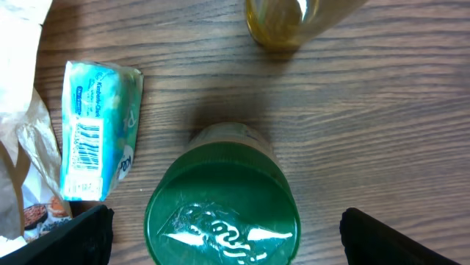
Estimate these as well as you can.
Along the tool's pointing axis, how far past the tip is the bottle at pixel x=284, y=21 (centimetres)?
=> 4.4cm
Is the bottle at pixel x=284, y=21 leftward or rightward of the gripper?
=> right
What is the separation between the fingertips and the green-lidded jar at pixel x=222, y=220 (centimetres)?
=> 0.4cm
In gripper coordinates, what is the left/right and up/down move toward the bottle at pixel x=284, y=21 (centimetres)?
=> 2.3cm to the right, 7.2cm up
